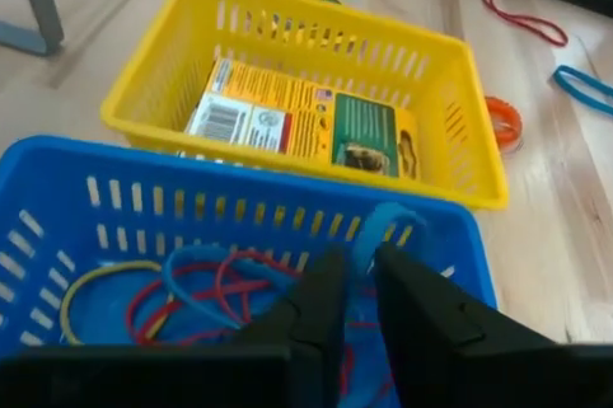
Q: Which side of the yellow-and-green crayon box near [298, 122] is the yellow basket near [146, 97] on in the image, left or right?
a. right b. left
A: b
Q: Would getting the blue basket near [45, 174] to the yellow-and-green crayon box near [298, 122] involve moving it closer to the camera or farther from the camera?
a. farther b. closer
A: a
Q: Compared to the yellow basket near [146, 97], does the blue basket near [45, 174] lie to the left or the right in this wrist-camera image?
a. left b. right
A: a
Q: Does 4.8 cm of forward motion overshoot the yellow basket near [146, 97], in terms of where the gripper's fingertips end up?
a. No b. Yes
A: a
